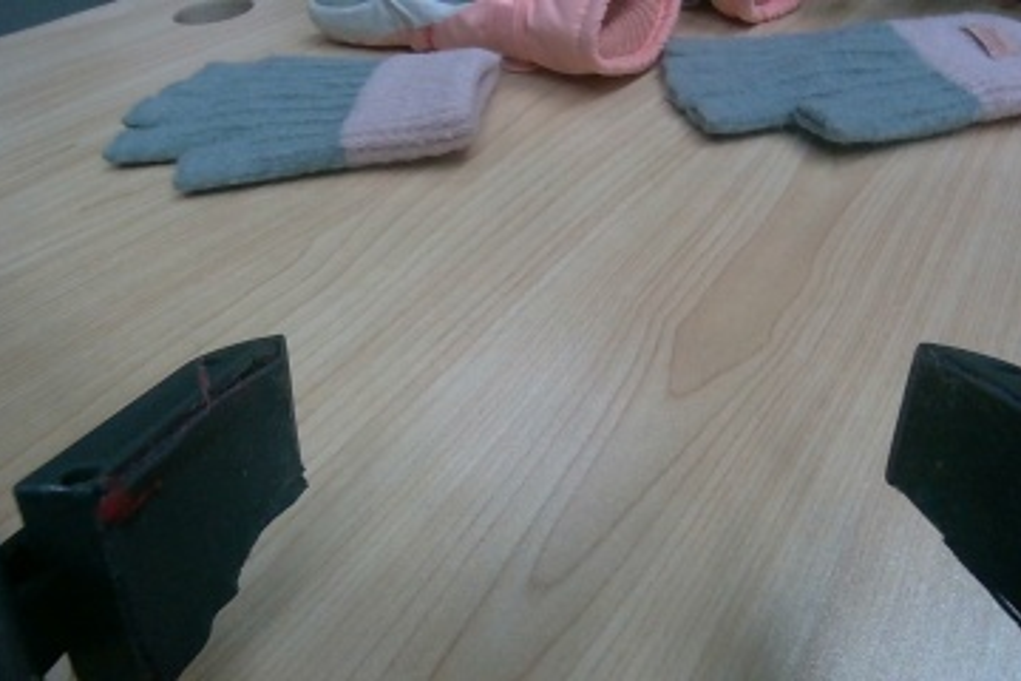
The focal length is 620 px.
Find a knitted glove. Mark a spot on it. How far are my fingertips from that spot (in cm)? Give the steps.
Where the fingertips would meet: at (588, 381), depth ~ 11.4 cm
Knitted glove: at (279, 117), depth ~ 25.3 cm
Ahead = object depth - fingertip depth = 25.3 - 11.4 = 13.9 cm
Right of the fingertips ~ -11.5 cm
Down from the fingertips ~ -10.0 cm
Straight-line distance = sqrt(ahead**2 + right**2 + down**2) = sqrt(13.9**2 + (-11.5)**2 + (-10.0)**2) = 20.6 cm
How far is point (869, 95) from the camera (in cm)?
23.9
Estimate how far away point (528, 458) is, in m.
0.144
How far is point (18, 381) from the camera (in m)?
0.170
